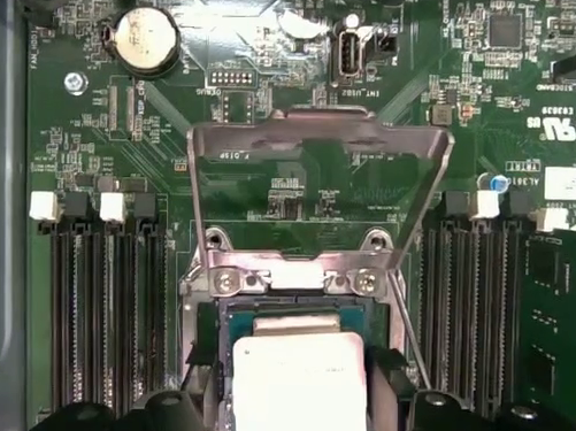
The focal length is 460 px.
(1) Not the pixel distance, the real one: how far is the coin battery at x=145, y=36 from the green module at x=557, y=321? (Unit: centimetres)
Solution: 15.7 centimetres.
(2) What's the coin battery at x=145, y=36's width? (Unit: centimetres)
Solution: 2.3 centimetres.
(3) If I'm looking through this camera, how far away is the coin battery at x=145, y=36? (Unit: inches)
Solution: 5.8 inches.
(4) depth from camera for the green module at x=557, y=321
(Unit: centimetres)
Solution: 13.8 centimetres.
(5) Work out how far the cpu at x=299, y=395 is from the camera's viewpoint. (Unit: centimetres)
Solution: 13.5 centimetres.
